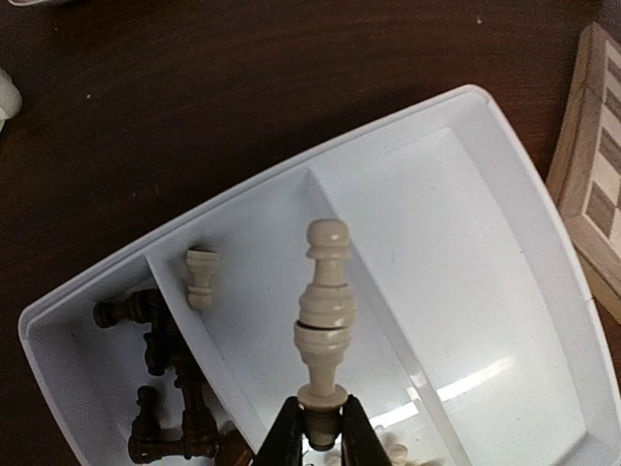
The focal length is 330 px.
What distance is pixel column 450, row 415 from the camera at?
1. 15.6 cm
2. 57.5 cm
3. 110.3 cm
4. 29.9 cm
1. 15.6 cm
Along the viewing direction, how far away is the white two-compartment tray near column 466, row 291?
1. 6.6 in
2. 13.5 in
1. 6.6 in
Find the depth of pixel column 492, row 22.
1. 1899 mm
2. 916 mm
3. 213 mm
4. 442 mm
3. 213 mm
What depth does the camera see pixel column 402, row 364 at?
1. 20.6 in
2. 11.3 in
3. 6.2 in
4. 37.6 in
3. 6.2 in
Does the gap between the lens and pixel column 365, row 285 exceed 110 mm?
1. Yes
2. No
1. Yes
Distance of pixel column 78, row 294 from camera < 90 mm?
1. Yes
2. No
2. No
